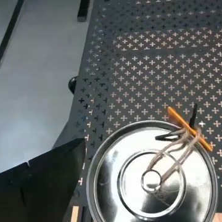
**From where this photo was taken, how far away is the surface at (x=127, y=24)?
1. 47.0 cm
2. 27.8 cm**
1

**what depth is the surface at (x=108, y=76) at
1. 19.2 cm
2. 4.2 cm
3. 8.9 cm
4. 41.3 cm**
4

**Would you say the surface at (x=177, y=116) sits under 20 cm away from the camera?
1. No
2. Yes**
1

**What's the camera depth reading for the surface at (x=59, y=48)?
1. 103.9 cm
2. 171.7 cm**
2

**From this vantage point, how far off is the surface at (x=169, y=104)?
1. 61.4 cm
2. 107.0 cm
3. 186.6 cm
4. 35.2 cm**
4

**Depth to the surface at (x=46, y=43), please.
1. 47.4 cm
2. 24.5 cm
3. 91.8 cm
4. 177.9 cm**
4

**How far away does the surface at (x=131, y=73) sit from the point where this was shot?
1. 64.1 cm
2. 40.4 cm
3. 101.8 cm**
2

